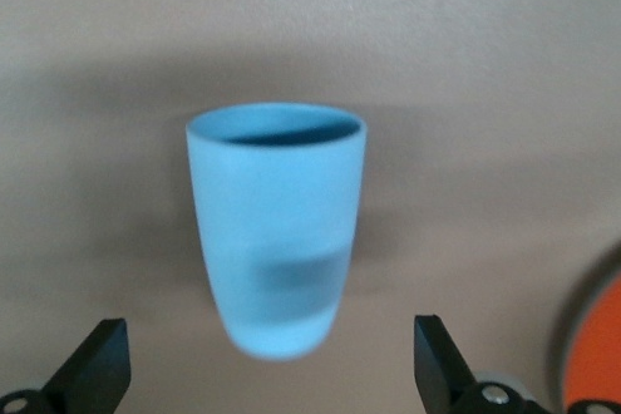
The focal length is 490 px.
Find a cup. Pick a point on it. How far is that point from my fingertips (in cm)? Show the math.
Where the fingertips would meet: pixel (272, 325), depth ≈ 16.4 cm
Cup: pixel (274, 166), depth ≈ 18.5 cm
Forward = object depth - fingertip depth = 18.5 - 16.4 = 2.1 cm
Right of the fingertips ≈ -0.1 cm
Down from the fingertips ≈ -5.3 cm
Straight-line distance = √(forward² + right² + down²) = √(2.1² + (-0.1)² + (-5.3)²) = 5.7 cm
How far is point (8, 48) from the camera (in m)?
0.237
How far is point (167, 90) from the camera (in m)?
0.243
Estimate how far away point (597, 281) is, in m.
0.270
